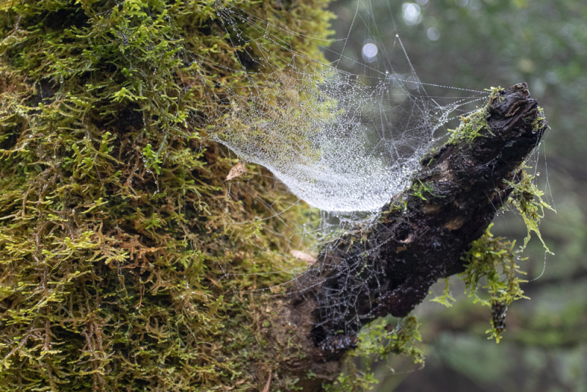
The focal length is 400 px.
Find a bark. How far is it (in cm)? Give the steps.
Location: (413, 236)
Opposite edges: (287, 370), (536, 103)
Size in pixels = √((536 - 287)² + (370 - 103)²) = 365 px
Real size ≈ 19.0 cm
Depth = focal length × real size / size in pixels = 400 × 19.0 / 365 = 20.8 cm
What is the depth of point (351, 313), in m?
0.21
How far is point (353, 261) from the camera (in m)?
0.21
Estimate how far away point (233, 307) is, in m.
0.22
